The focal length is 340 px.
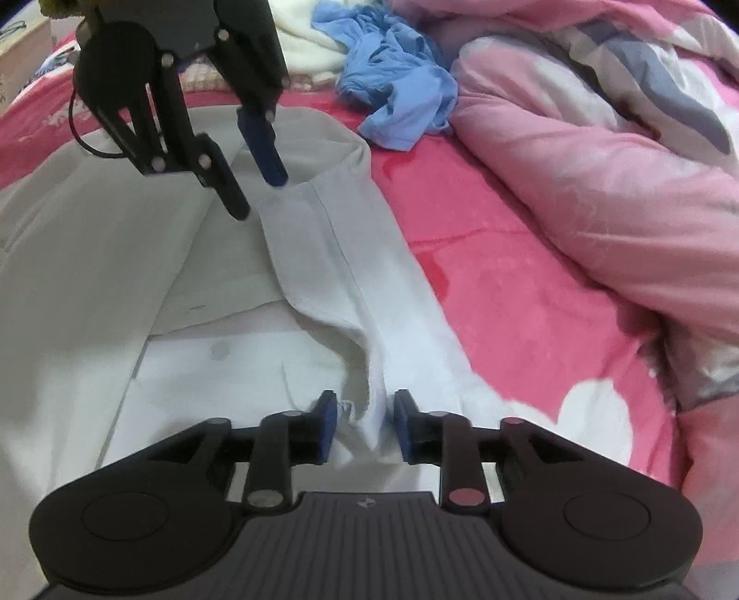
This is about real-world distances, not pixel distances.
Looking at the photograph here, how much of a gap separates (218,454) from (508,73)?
15.30 inches

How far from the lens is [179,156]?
0.349 feet

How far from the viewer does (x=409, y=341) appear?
14.9 cm

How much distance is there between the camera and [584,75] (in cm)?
22.8

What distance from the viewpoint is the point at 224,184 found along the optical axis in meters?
0.131

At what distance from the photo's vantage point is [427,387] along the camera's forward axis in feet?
0.466

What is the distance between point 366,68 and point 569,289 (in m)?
0.277

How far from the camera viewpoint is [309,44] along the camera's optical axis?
10.43 inches

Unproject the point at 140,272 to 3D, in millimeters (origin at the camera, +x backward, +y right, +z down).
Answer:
(-147, -122, -23)

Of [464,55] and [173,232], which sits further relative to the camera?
[464,55]

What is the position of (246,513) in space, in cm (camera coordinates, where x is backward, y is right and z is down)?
(-5.1, -2.3, 3.6)

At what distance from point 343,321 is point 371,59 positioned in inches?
11.92

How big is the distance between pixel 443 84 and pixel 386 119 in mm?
92

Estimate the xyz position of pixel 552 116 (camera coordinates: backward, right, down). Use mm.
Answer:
(-259, 178, -197)

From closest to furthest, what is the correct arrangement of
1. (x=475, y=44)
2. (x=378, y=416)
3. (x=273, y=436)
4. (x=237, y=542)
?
(x=237, y=542)
(x=273, y=436)
(x=378, y=416)
(x=475, y=44)

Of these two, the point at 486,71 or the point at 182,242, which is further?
the point at 486,71

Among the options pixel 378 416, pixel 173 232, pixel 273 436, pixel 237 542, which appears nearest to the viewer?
pixel 237 542

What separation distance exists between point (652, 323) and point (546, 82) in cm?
25.2

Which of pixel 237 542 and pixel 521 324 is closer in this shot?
pixel 237 542

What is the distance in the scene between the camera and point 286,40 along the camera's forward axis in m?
0.255

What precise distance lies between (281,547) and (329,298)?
0.116 metres

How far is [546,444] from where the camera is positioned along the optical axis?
2.88 inches

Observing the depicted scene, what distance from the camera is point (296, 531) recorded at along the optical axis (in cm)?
4.6
